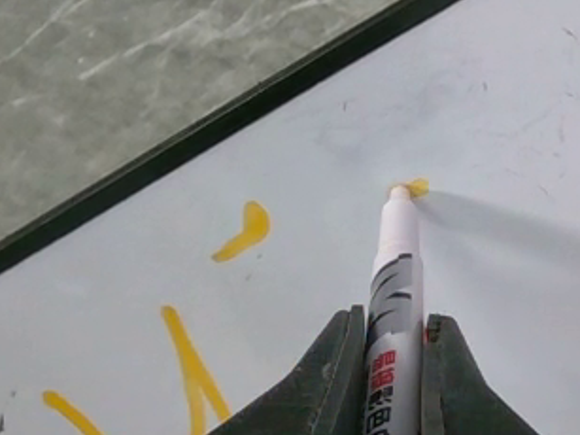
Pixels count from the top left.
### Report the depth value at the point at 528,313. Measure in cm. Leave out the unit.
19.4

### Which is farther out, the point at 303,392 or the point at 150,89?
point at 150,89

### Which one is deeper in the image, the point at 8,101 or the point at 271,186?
point at 8,101

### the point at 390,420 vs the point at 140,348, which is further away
point at 140,348

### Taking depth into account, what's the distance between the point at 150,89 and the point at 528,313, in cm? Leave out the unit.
31.1

